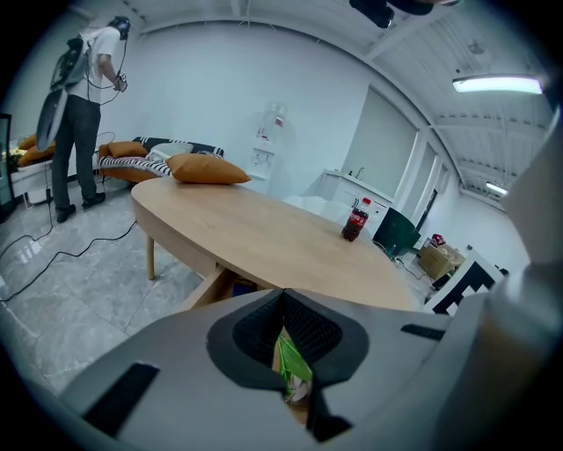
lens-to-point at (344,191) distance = 142.2 cm
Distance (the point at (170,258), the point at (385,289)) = 95.7 cm
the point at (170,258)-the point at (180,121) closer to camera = the point at (170,258)
